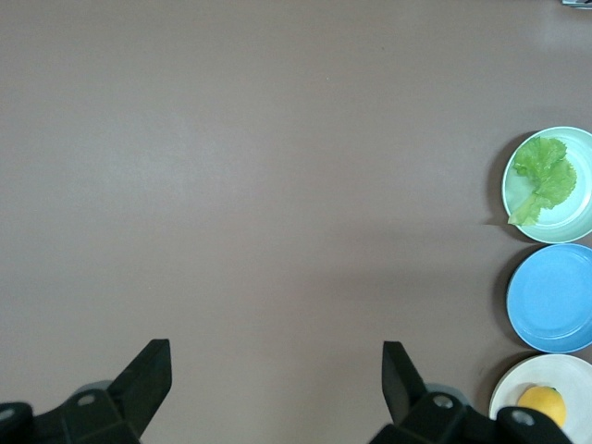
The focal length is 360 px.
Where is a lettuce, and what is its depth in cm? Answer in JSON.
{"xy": [539, 161], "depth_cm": 60.4}
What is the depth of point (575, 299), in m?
0.641
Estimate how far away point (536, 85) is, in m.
0.613
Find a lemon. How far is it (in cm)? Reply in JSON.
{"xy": [541, 398], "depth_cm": 62.4}
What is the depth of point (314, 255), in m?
0.629
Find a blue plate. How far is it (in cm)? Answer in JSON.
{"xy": [549, 289], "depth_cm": 63.9}
